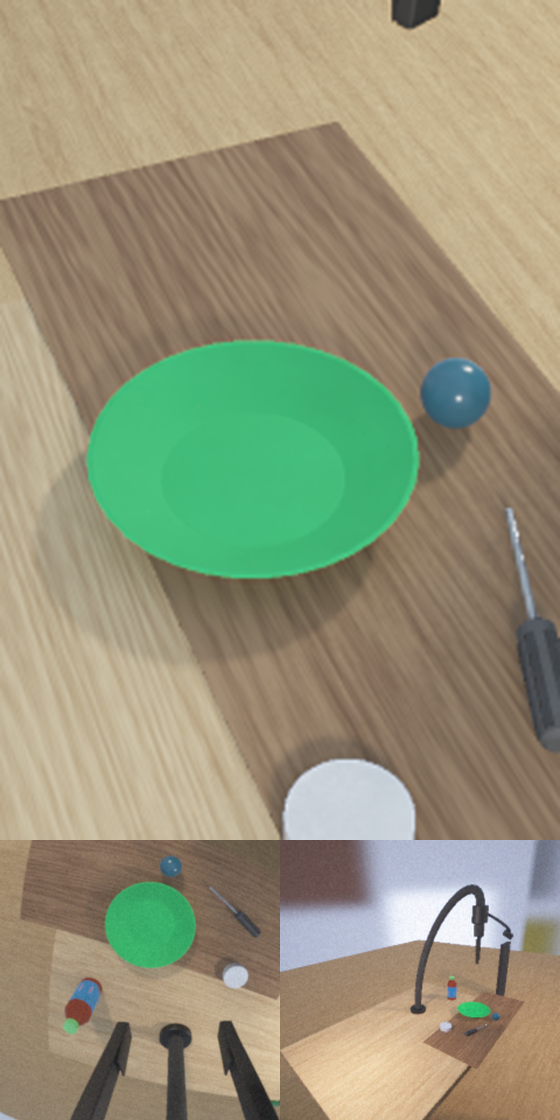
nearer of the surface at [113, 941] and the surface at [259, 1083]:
the surface at [259, 1083]
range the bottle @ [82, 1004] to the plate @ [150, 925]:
21.1 cm
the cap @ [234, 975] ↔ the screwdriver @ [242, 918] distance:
13.1 cm
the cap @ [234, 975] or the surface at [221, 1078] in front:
the cap @ [234, 975]
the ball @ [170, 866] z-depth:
33.4 cm
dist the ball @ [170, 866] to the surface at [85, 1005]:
31.1 cm
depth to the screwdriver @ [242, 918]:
38.0 cm
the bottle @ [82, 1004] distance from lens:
43.4 cm
